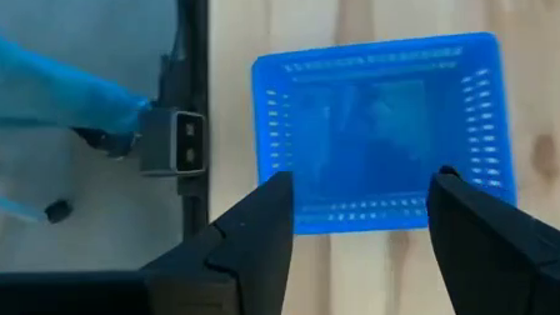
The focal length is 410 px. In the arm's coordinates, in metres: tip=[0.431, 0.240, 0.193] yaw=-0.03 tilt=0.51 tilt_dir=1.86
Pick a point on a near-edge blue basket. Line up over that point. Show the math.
Near-edge blue basket: at (379, 131)
Where the gripper would land: (385, 175)
Error right in the picture ≈ -0.004 m
Error up in the picture ≈ 0.032 m
Picture right, in the arm's axes = (cos(yaw), sin(yaw)) = (cos(-0.03), sin(-0.03)) = (1.000, -0.030)
Picture up, in the arm's axes = (-sin(yaw), cos(yaw)) = (0.030, 1.000)
Move = error right × picture right + error up × picture up = -0.004 × (1.000, -0.030) + 0.032 × (0.030, 1.000) = (-0.003, 0.032) m
New position = tip + move = (0.431, 0.240) + (-0.003, 0.032) = (0.428, 0.272) m
Distance to move = √((-0.003)² + 0.032²) = 0.032 m
Lined up already (within 0.02 m)? 0.032 ≥ 0.02, so no
